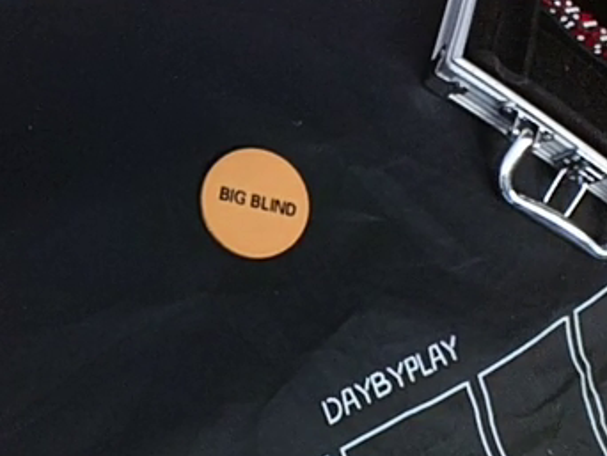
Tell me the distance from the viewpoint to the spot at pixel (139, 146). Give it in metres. Somewhere near 0.249 metres.
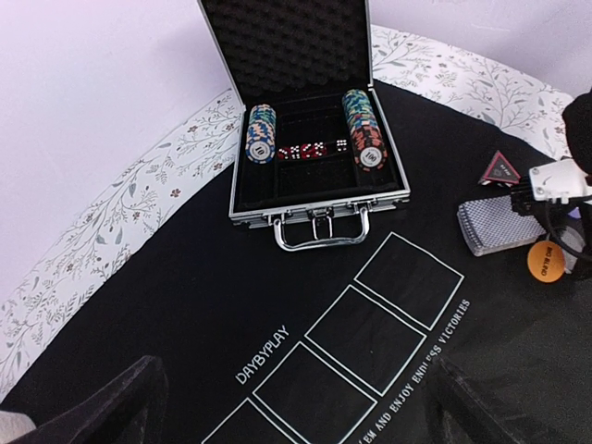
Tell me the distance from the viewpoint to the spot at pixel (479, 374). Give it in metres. Somewhere near 0.233 metres.
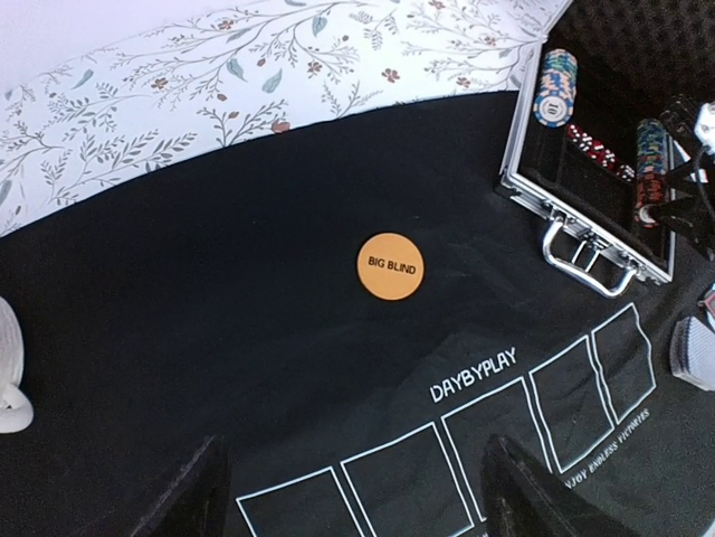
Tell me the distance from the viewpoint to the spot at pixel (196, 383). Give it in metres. Somewhere near 0.232 metres.
